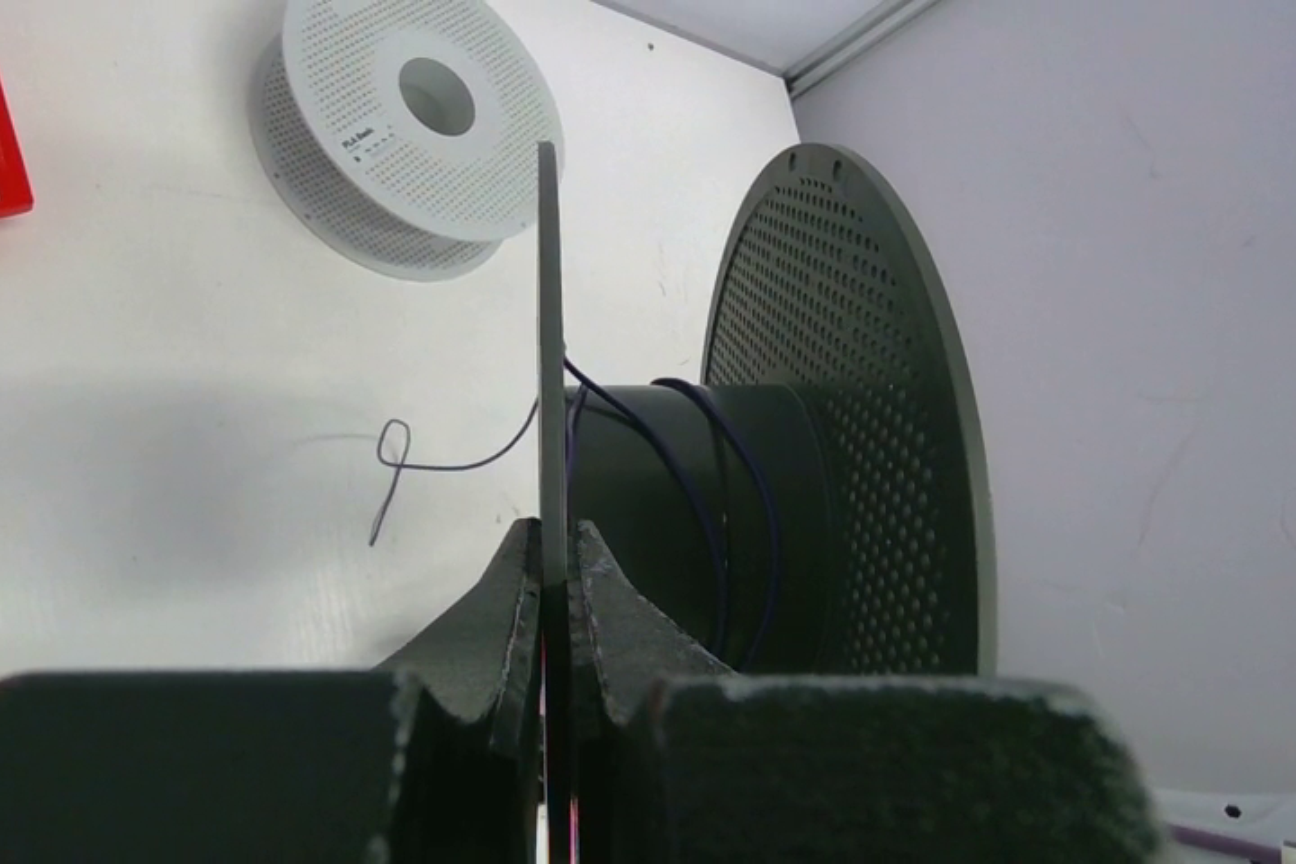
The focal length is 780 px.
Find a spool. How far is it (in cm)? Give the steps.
Location: (400, 98)
Edges: (254, 140), (560, 140)
Span in pixels = 560 - 254 = 306 px
True span ≈ 20.2 cm
Depth = focal length * true span / span in pixels = 780 * 20.2 / 306 = 51.5 cm
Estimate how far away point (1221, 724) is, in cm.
66.2
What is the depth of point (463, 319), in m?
0.549
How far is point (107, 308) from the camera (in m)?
0.409
